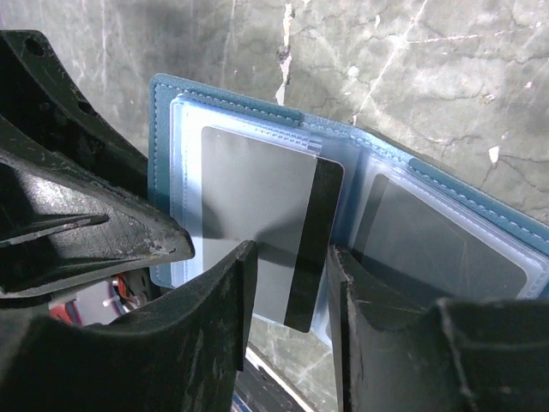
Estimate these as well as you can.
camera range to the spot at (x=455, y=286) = 11.1 centimeters
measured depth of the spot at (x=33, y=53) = 17.3 centimeters
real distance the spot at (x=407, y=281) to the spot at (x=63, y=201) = 13.2 centimeters
